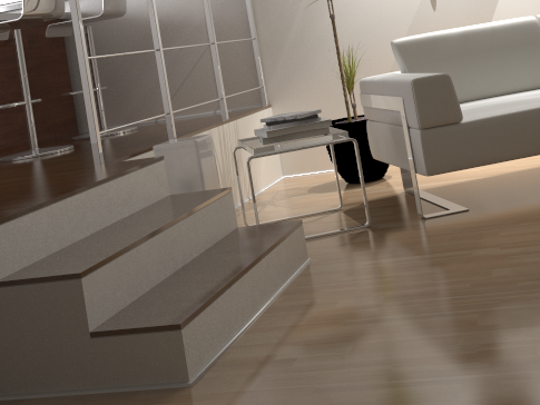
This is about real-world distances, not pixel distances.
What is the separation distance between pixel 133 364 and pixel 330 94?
3.53m

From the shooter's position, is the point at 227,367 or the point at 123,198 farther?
the point at 123,198

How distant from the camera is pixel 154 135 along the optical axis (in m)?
5.01

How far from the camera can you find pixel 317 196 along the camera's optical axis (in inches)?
202

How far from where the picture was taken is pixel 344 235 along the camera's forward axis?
4022 millimetres

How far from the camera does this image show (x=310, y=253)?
150 inches

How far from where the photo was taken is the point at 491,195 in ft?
14.2

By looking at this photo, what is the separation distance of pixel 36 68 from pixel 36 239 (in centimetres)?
323

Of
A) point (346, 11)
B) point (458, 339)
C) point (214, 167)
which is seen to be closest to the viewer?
point (458, 339)

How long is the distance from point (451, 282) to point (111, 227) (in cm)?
108

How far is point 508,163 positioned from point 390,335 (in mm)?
2698

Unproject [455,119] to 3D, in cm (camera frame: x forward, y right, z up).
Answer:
(388, 74, 33)

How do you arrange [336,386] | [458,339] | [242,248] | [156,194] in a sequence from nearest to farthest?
[336,386] → [458,339] → [242,248] → [156,194]

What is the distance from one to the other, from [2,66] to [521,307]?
3733 mm

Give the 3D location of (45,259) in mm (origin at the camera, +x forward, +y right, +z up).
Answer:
(2858, -634, -154)

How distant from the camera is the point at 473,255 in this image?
3.33 m

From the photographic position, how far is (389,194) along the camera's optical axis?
15.8 ft

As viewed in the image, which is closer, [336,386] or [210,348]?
[336,386]

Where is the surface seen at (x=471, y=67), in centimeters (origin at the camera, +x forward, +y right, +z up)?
(450, 94, 62)

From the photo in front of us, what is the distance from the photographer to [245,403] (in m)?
2.36

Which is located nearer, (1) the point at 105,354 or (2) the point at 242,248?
(1) the point at 105,354

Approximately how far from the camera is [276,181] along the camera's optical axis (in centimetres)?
590

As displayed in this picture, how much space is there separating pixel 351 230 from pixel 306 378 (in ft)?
5.54
